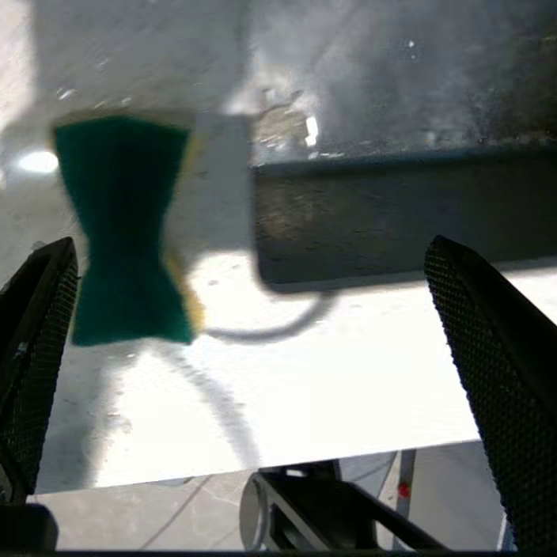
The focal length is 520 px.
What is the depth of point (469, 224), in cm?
30.3
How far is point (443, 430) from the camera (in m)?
0.28
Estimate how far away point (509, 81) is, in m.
0.42
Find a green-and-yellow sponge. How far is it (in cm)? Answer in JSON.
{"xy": [119, 150], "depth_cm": 20.6}
